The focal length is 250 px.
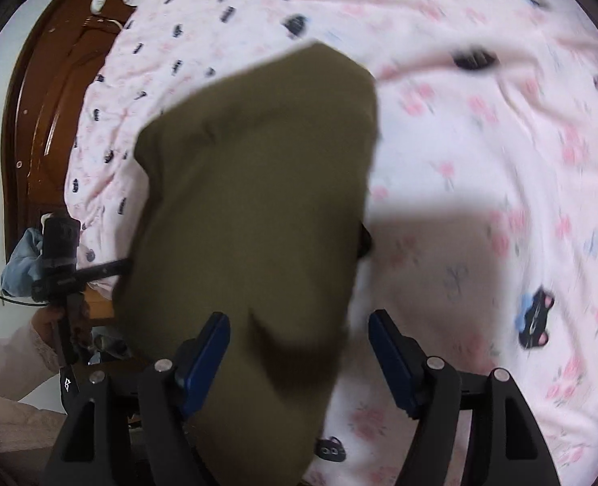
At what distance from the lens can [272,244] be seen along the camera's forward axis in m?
0.168

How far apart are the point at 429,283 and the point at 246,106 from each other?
18.9 cm

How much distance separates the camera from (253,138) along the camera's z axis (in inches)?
7.01

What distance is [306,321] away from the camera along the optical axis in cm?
15.8

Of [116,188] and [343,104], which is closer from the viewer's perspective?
[343,104]

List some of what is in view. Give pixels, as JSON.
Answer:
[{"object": "bedsheet", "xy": [486, 160]}, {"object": "blue cloth", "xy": [21, 269]}, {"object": "pale sleeve", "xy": [19, 353]}, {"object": "dark wooden headboard", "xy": [51, 112]}]

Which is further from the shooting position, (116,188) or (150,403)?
(116,188)

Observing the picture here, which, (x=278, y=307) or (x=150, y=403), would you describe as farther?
(x=278, y=307)

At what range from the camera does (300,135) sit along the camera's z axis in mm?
164

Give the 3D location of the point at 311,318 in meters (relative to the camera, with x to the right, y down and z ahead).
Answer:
(0.008, 0.049, 0.158)

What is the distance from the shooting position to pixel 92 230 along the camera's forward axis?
470 mm

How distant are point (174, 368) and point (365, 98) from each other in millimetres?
193

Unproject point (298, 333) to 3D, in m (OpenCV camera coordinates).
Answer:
(0.000, 0.060, 0.158)

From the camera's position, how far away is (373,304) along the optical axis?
0.162m

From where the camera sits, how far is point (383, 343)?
0.091 m

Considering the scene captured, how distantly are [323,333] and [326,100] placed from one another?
161mm

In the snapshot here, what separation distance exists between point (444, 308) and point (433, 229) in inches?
2.01

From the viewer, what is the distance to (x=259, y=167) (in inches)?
6.87
